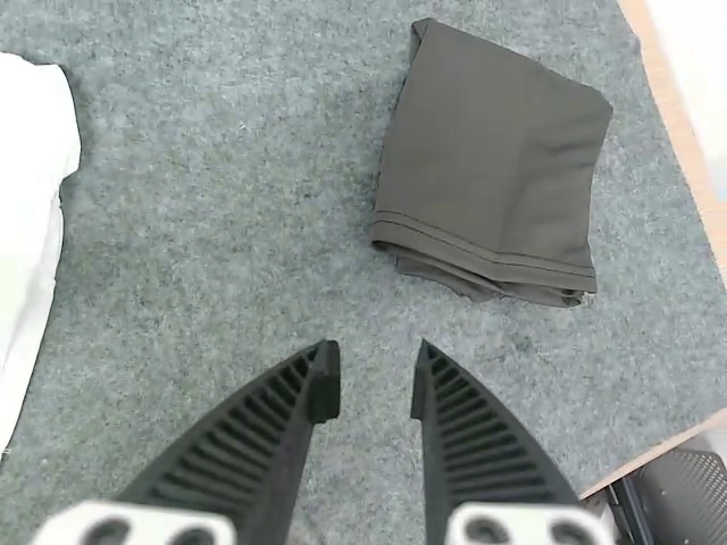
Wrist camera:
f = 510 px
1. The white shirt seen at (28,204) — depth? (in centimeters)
roughly 26.6 centimeters
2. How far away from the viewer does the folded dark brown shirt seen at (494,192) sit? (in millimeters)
roughly 330 millimeters
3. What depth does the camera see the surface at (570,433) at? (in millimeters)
roughly 340 millimeters
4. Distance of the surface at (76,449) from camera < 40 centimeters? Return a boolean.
true
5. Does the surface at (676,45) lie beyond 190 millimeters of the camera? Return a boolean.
true
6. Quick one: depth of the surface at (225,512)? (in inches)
roughly 3.1 inches
